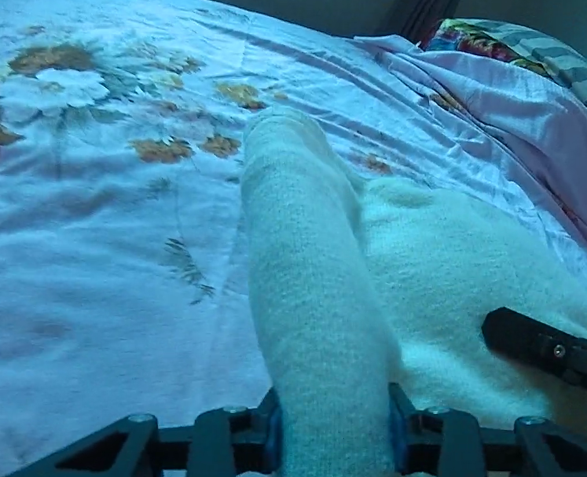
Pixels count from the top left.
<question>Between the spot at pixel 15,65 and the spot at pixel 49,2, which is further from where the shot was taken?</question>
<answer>The spot at pixel 49,2 is farther.</answer>
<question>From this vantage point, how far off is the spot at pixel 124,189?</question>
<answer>I'd say 0.334 meters.</answer>
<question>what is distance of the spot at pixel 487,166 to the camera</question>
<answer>0.725 meters.</answer>
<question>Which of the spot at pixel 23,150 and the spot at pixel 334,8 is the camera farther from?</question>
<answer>The more distant is the spot at pixel 334,8.</answer>
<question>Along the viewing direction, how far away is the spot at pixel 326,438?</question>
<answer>Close to 0.108 meters.</answer>
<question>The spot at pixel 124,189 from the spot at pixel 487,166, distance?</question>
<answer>approx 0.633 meters</answer>
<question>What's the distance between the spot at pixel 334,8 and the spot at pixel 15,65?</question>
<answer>My estimate is 1.512 meters.</answer>
